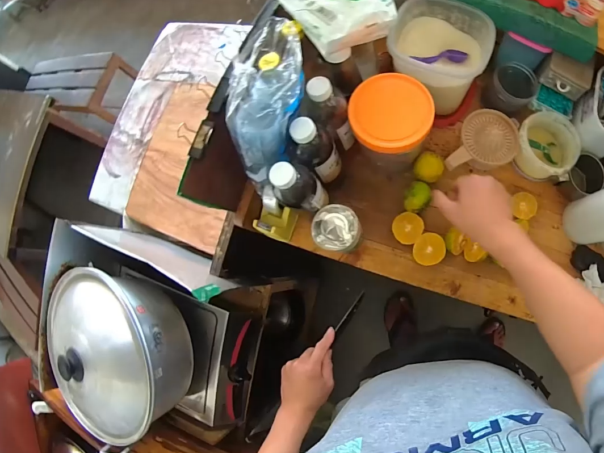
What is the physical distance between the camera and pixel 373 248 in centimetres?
62.7

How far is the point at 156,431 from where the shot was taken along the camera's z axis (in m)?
0.707

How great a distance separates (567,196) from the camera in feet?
1.750

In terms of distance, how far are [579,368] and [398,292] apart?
44.13 inches

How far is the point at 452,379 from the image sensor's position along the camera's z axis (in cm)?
34.4

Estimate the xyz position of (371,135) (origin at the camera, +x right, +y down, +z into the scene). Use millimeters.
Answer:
(92, -127, 469)

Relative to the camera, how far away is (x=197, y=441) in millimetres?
713

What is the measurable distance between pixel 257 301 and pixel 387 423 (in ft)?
1.721

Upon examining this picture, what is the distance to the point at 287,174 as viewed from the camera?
0.431 meters

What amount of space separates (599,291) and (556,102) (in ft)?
1.260

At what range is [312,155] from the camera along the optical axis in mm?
502

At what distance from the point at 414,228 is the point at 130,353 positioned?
538mm

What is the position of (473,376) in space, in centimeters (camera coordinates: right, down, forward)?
(19.1, 17.6, 34.3)

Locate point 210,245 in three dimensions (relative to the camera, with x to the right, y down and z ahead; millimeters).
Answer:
(-222, 40, 818)

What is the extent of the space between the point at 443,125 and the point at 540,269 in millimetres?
379

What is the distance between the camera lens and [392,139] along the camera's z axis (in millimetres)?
462

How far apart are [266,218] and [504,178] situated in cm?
45.1

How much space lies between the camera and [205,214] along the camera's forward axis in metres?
0.830
